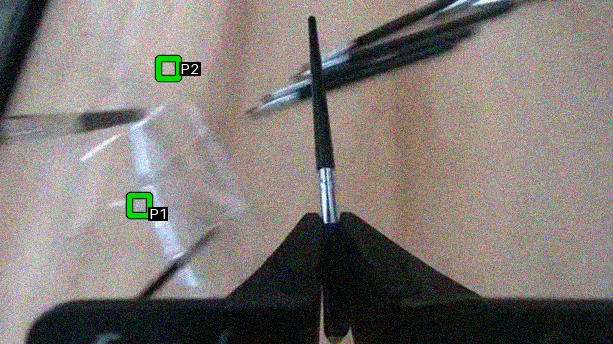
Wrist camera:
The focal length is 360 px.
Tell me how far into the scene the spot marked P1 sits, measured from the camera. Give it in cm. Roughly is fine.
about 26 cm
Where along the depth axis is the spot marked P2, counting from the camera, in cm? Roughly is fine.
about 30 cm
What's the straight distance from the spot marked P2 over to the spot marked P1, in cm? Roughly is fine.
about 12 cm
